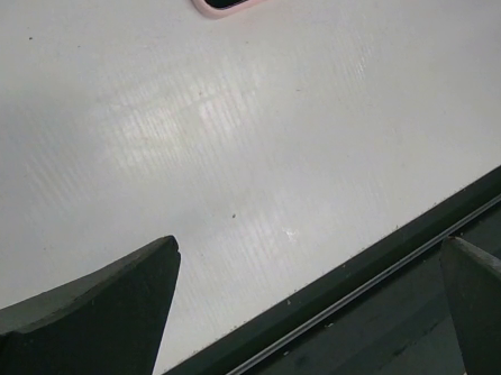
does the phone case seen at (210, 11) fall within 30 centimeters of gripper tips
(Y/N)
Y
